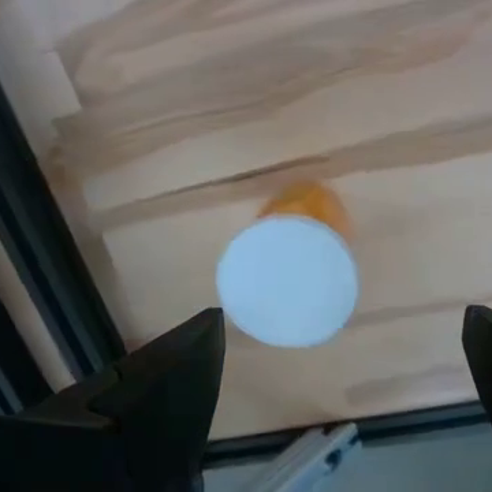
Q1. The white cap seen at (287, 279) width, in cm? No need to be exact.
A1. 5

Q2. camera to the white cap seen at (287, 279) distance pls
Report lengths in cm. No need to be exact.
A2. 14

